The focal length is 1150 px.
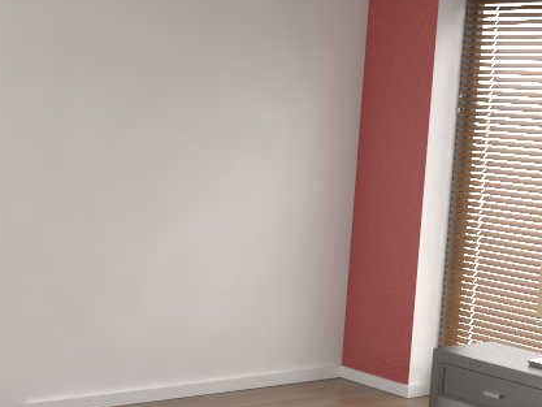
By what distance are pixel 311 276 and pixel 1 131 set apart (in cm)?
193

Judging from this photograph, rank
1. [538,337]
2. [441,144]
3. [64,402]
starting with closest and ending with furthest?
[64,402] → [538,337] → [441,144]

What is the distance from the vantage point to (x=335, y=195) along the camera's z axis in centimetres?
612

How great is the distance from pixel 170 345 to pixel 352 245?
124 centimetres

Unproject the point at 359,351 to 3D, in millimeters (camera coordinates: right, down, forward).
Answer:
(475, 794, 6173)

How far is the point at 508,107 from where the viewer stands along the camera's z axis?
5646 millimetres

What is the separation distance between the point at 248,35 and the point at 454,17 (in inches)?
42.0

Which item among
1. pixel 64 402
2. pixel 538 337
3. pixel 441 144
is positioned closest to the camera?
pixel 64 402

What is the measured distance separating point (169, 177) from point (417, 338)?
155 centimetres

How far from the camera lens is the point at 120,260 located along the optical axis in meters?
5.30

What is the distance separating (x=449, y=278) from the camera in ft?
19.4

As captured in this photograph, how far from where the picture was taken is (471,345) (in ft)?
17.0

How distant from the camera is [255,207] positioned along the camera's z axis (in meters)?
5.78

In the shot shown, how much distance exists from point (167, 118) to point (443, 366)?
1.70m

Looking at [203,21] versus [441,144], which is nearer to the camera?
[203,21]

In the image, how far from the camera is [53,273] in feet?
16.7

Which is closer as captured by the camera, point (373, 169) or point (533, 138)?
point (533, 138)

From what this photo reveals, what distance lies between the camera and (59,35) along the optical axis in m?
4.98

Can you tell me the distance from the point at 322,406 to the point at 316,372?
1.79ft

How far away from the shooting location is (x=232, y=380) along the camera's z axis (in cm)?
577

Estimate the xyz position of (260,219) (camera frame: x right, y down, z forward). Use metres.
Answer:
(-0.05, 0.08, 5.81)

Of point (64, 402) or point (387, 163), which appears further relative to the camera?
point (387, 163)

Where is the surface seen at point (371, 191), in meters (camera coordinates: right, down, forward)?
(0.53, -0.06, 6.11)
